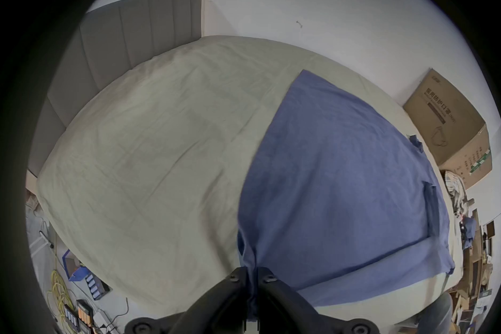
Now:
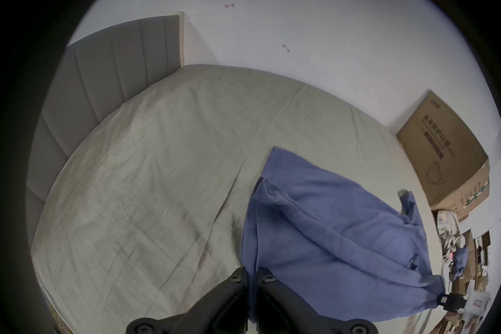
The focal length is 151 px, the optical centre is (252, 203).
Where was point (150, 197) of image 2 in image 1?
[203, 83]
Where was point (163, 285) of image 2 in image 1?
[215, 125]
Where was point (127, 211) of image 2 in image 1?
[179, 91]
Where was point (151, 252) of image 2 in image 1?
[204, 107]
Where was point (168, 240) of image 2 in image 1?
[222, 100]
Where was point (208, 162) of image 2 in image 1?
[251, 72]
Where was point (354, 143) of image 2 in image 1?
[362, 91]
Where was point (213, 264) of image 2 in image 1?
[266, 114]
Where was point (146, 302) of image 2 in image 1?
[190, 141]
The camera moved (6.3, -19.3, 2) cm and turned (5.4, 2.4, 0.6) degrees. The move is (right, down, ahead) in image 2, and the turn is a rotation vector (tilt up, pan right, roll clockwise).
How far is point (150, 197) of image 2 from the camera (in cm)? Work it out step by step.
Same point in image 1: (203, 83)
Lens distortion: too large to triangulate
Depth ≈ 21.2 cm
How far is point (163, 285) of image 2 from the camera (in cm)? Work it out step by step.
Same point in image 1: (215, 125)
Lens distortion: too large to triangulate
Depth ≈ 16.0 cm
